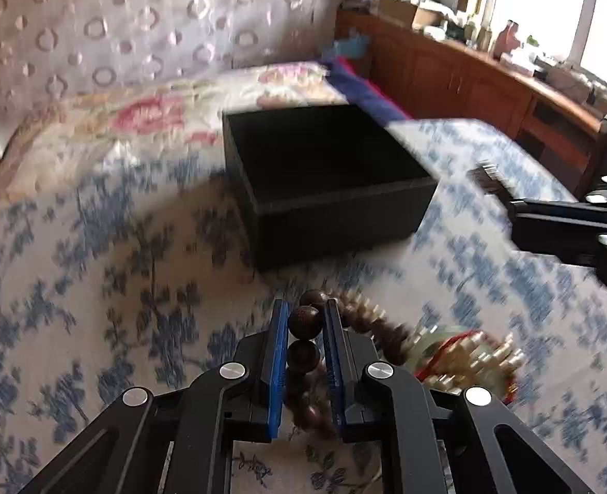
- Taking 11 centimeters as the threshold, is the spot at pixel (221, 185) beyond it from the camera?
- Yes.
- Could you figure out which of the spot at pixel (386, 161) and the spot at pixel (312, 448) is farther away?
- The spot at pixel (386, 161).
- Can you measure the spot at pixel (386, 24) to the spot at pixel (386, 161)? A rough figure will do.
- 179 centimeters.
